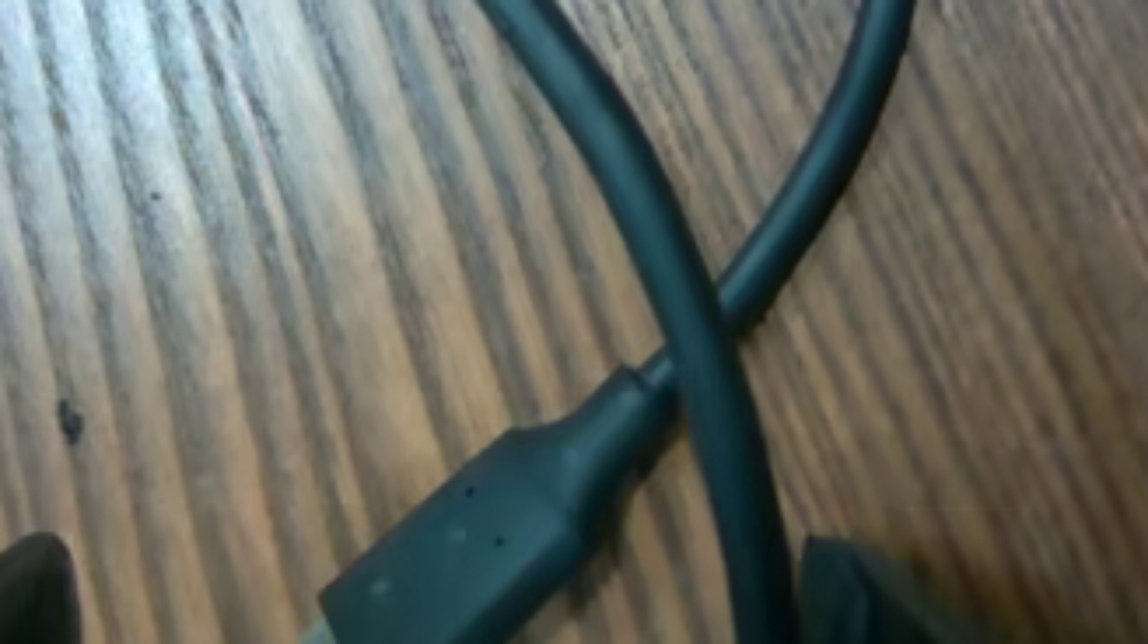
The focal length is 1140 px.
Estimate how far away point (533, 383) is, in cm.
10.8
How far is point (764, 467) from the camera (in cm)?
9.3
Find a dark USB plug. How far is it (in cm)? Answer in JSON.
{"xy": [484, 551], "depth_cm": 9.9}
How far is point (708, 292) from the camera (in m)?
0.094
